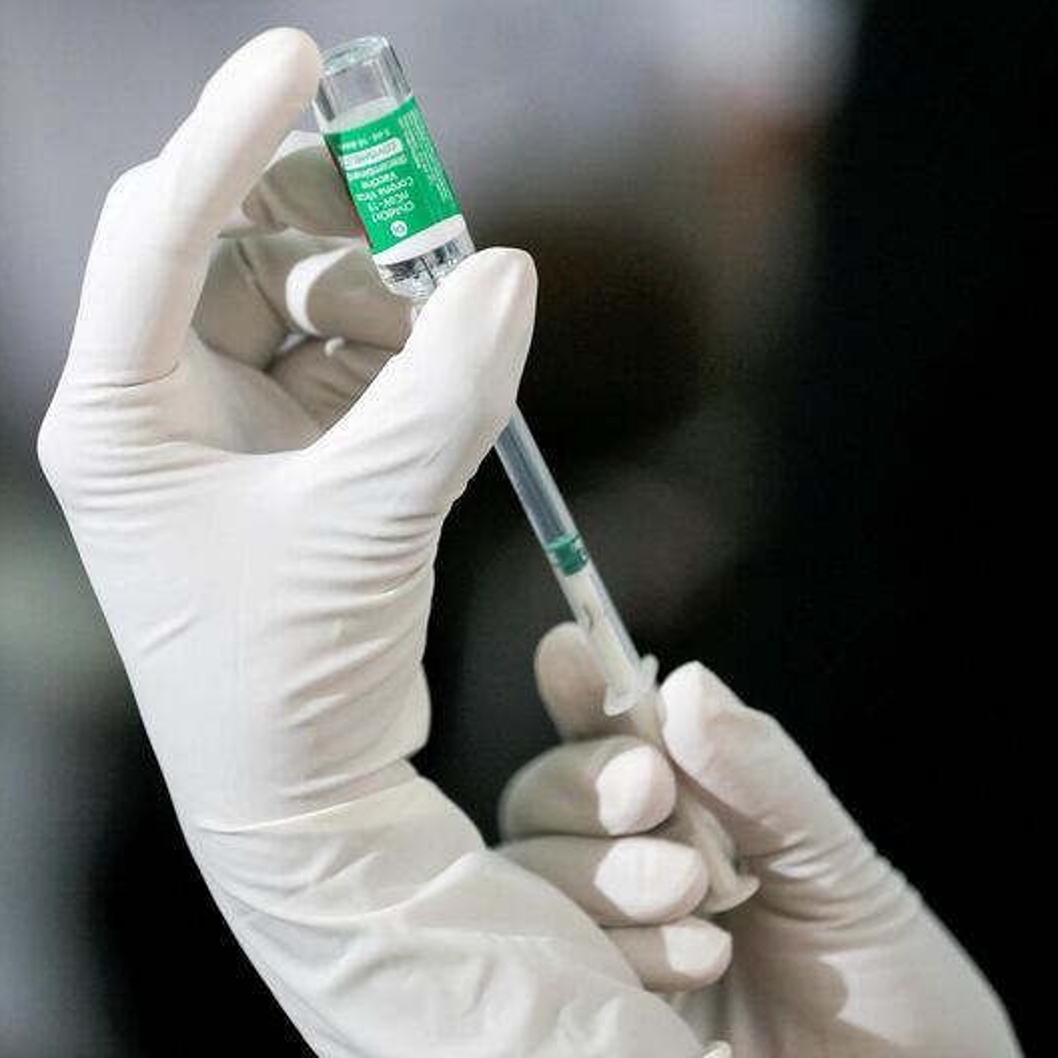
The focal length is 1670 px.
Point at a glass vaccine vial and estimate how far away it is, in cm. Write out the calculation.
Location: (389, 167)
Opposite edges: (345, 41), (431, 293)
Size in pixels = √((431 - 345)² + (293 - 41)²) = 266 px
True size ≈ 4.6 cm
Depth = focal length × true size / size in pixels = 1670 × 4.6 / 266 = 28.9 cm
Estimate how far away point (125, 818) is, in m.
0.371
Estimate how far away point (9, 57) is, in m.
0.350
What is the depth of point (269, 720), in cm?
29.8
